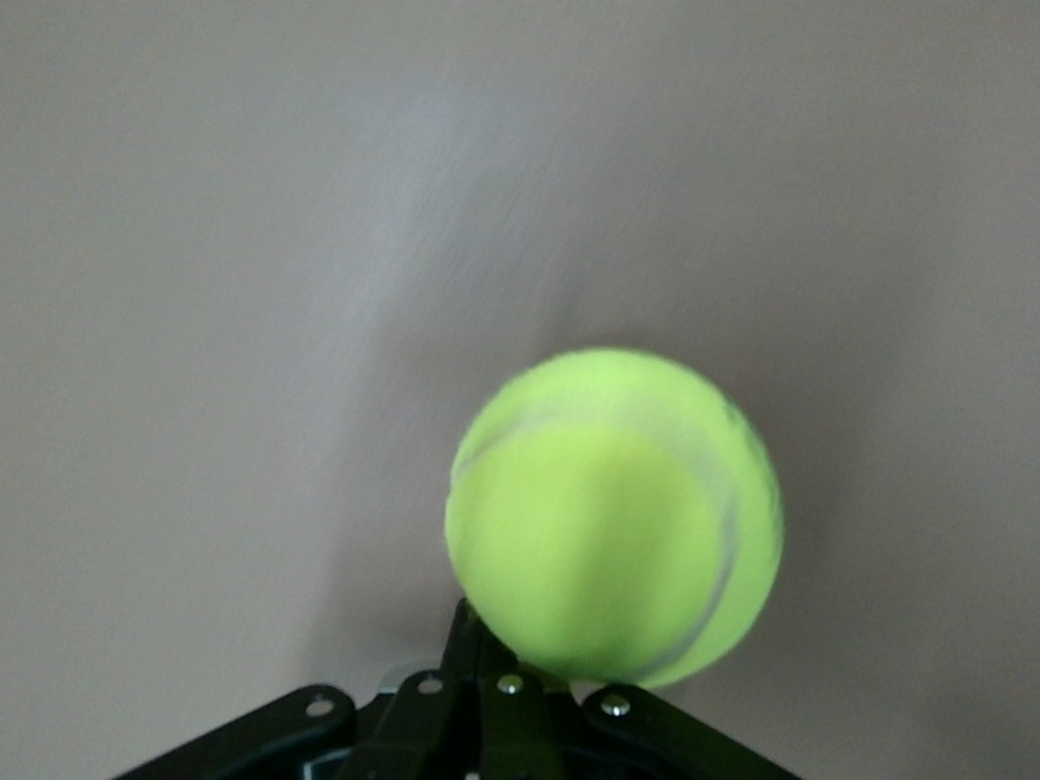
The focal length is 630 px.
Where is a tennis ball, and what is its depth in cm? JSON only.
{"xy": [615, 524], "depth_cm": 11.2}
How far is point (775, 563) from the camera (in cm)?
12.4
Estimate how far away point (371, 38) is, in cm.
15.1
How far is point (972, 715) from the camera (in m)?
0.16
